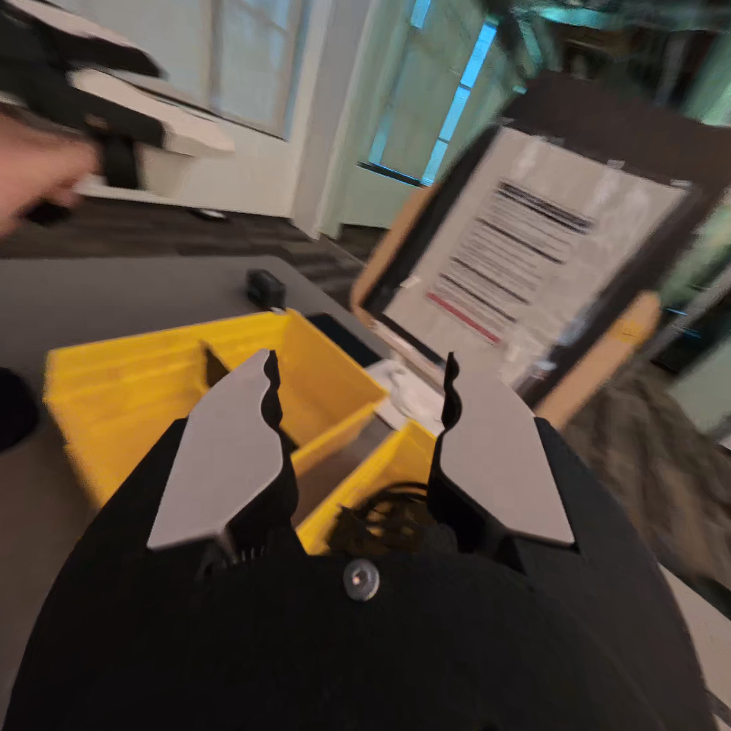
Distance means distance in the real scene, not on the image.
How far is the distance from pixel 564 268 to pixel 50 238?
248.4 cm

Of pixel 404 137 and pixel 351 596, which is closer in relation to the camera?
pixel 351 596

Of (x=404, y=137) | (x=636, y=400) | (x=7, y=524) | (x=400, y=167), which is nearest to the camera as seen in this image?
(x=7, y=524)

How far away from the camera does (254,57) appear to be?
2.45m

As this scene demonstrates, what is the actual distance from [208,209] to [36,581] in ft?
10.64

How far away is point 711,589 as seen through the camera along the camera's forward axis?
54.41 inches

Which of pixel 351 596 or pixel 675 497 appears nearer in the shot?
pixel 351 596

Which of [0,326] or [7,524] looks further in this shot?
[0,326]

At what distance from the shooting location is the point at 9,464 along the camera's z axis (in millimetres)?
290

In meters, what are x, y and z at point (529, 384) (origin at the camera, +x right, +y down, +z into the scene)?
(0.205, 0.024, 0.384)

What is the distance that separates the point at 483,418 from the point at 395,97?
4.85m

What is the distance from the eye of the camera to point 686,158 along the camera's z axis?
14.00 inches

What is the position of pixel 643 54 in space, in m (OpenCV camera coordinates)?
(3.296, -3.688, 3.635)

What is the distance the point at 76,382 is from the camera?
0.30 m

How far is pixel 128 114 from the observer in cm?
17.0

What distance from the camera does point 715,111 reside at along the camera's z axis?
367.2cm

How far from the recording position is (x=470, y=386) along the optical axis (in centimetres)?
10.1

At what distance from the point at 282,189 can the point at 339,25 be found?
1360 millimetres

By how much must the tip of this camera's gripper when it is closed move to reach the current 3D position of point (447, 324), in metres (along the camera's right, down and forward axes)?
(0.115, -0.050, 0.283)

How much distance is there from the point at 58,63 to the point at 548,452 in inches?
13.21

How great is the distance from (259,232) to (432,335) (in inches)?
119.67

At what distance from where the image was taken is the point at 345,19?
8.320 feet

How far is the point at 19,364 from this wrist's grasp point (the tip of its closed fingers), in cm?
46.3

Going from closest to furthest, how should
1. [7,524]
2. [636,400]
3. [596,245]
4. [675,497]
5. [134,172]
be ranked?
[134,172] → [7,524] → [596,245] → [675,497] → [636,400]

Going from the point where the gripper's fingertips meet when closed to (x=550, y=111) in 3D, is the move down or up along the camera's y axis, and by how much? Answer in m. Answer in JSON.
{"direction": "up", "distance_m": 0.336}

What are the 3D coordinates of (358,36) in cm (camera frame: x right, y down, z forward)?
(-6.1, -270.2, 251.8)

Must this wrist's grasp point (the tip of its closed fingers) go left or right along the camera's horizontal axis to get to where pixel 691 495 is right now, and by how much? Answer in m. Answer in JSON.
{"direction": "right", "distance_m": 2.236}
